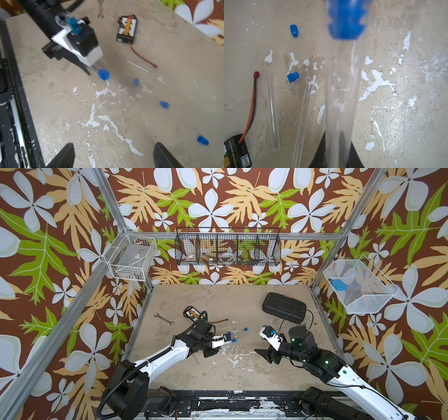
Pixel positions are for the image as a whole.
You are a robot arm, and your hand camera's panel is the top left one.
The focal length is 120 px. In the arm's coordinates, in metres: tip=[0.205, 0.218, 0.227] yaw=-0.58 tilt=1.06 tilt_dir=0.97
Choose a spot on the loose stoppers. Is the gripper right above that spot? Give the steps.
Loose stoppers: pixel (163, 103)
Spot straight below the gripper: (108, 161)
Gap right in the picture ~ 0.150 m
Gap up in the picture ~ 0.131 m
Picture right, in the arm's axes = (cos(yaw), sin(yaw)) = (cos(-0.58), sin(-0.58)) = (0.836, -0.548)
Picture up, in the arm's axes = (-sin(yaw), cos(yaw)) = (0.548, 0.836)
Move = gap right * picture right + gap up * picture up = 0.150 * (0.836, -0.548) + 0.131 * (0.548, 0.836) = (0.197, 0.027) m
New position = tip + move = (0.205, 0.218) + (0.197, 0.027) = (0.402, 0.245) m
Length of the move = sqrt(0.197**2 + 0.027**2) = 0.199 m
Lined up (within 0.02 m)? 0.199 >= 0.02, so no
